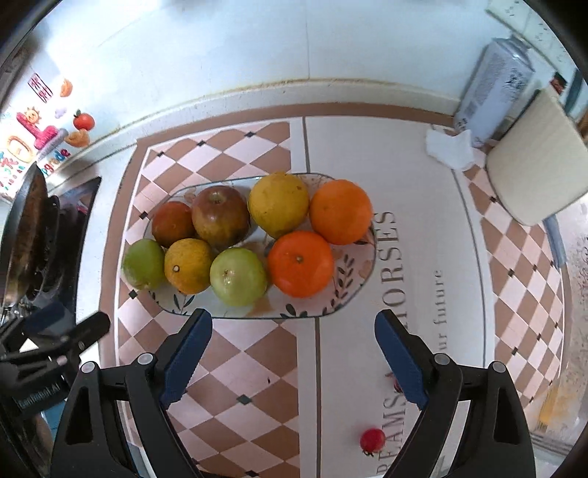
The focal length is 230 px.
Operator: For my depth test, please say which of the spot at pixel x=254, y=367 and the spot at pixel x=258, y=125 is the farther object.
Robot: spot at pixel x=258, y=125
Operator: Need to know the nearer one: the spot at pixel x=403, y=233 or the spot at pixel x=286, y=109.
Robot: spot at pixel x=403, y=233
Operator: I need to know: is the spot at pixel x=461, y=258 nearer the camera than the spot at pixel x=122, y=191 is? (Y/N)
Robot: Y
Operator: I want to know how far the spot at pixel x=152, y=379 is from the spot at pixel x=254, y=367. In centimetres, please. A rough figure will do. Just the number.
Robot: 18
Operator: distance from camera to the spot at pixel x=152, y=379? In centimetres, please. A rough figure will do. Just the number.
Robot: 6
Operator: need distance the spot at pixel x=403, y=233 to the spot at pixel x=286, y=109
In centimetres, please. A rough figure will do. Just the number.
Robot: 26
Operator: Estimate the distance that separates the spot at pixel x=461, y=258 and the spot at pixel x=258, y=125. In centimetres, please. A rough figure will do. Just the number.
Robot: 35
